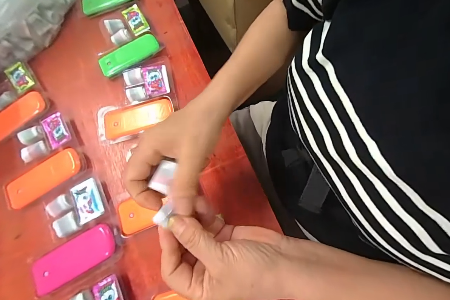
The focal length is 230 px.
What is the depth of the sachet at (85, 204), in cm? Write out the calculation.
Opposite edges: (83, 181), (94, 219)
True size across the line of sight ≈ 5.4 cm
Size in pixels = √((94 − 83)² + (219 − 181)²) = 40 px
Depth = focal length × true size ÷ size in pixels = 230 × 5.4 ÷ 40 = 31.1 cm
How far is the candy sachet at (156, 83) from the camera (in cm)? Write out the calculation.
Opposite edges: (153, 65), (159, 96)
True size across the line of sight ≈ 5.2 cm
Size in pixels = √((159 − 153)² + (96 − 65)²) = 32 px
Depth = focal length × true size ÷ size in pixels = 230 × 5.2 ÷ 32 = 37.4 cm
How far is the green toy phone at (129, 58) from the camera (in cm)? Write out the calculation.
Opposite edges: (101, 70), (157, 40)
True size across the line of sight ≈ 11.1 cm
Size in pixels = √((157 − 101)² + (70 − 40)²) = 64 px
Depth = focal length × true size ÷ size in pixels = 230 × 11.1 ÷ 64 = 39.9 cm
